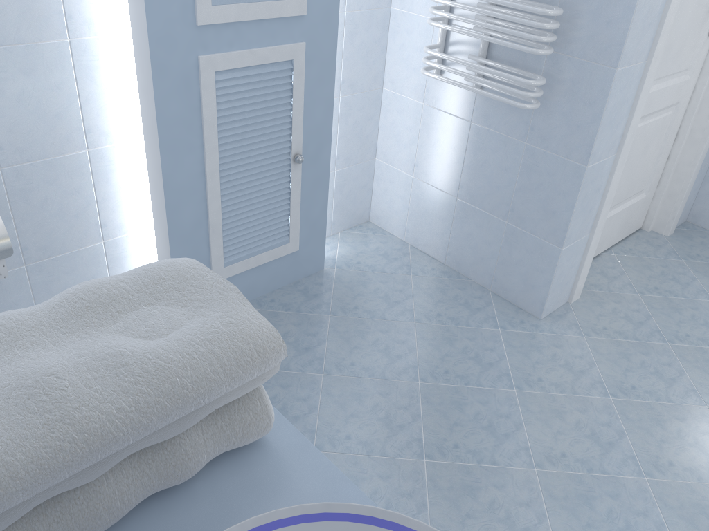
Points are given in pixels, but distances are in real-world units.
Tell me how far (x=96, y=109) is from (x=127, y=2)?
1.08ft

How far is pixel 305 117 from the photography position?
2.20m

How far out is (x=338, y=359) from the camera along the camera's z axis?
85.8 inches

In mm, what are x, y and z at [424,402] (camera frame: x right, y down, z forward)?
(231, 455, 2035)

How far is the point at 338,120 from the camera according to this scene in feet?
8.54

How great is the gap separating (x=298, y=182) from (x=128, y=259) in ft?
2.21

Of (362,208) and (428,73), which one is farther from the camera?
(362,208)

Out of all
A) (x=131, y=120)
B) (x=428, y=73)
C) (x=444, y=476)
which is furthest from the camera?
(x=428, y=73)

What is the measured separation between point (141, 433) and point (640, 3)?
6.27 ft

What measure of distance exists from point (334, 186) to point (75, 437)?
233cm

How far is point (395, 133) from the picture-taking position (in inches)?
108

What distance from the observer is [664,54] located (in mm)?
2418

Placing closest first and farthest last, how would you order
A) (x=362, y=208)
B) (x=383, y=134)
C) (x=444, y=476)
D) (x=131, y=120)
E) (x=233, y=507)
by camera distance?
(x=233, y=507), (x=444, y=476), (x=131, y=120), (x=383, y=134), (x=362, y=208)

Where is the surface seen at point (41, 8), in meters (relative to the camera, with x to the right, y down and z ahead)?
(-0.84, -0.69, 1.65)

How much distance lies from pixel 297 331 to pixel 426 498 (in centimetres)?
82

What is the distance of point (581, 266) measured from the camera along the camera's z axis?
8.18 feet

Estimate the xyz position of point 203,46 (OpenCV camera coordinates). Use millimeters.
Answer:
(-443, -645, 1808)

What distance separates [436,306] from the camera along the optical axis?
8.18ft

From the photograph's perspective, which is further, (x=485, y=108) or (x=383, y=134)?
(x=383, y=134)

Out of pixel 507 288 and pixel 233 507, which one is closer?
pixel 233 507

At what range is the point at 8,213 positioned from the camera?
1833 millimetres

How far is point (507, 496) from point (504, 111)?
1348 millimetres

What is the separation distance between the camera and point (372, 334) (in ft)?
7.59
